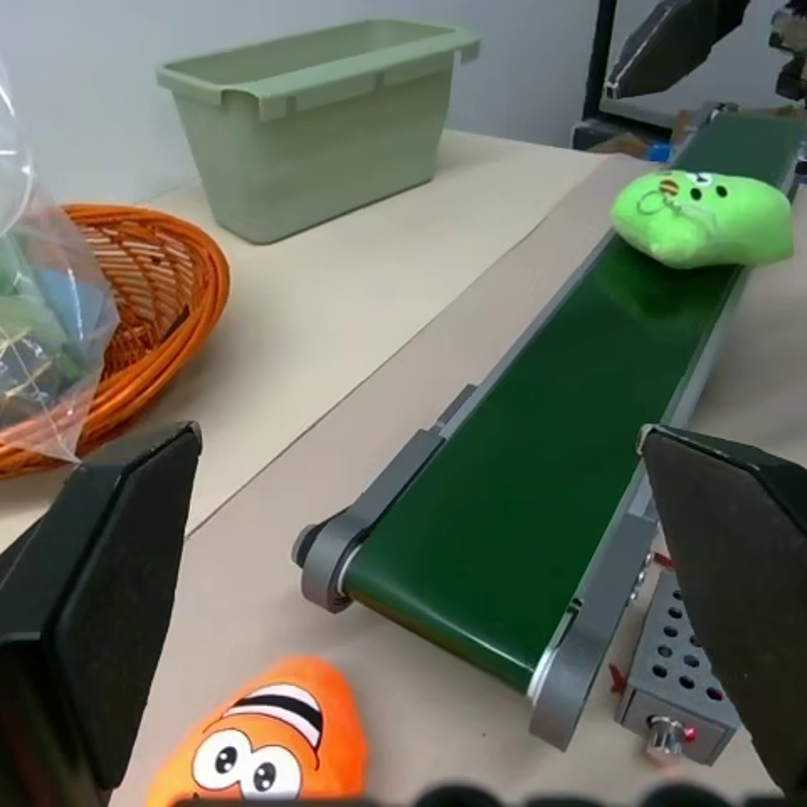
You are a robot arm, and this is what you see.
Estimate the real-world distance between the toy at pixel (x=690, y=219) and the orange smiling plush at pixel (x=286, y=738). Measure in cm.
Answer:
29.2cm
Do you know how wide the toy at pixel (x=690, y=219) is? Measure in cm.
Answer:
4.6cm
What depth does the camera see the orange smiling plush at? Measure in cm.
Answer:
22.4cm
